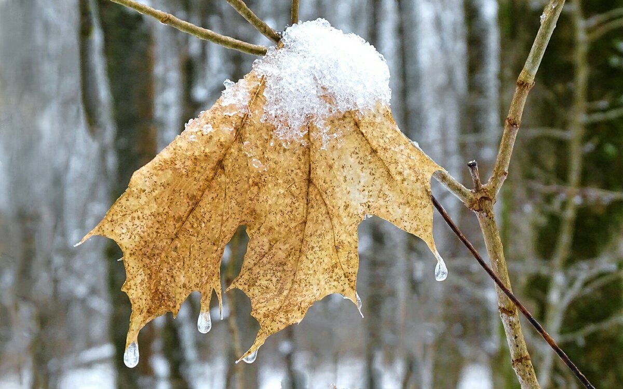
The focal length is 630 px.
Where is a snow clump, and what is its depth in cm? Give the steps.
Pixel: (320, 80)
Edge pixels: (230, 100), (383, 57)
Size in the image = √((383 - 230)² + (100 - 57)²) = 159 px
True size ≈ 4.8 cm
Distance from the camera = focal length × true size / size in the image = 630 × 4.8 / 159 = 19.0 cm
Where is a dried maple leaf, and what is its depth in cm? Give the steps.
Pixel: (272, 190)
Edge pixels: (122, 289), (389, 110)
Size in the image = √((389 - 122)² + (289 - 110)²) = 321 px
True size ≈ 9.7 cm
Distance from the camera = focal length × true size / size in the image = 630 × 9.7 / 321 = 19.0 cm
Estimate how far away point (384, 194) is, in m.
0.189
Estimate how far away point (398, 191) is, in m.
0.187
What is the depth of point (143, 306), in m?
0.185
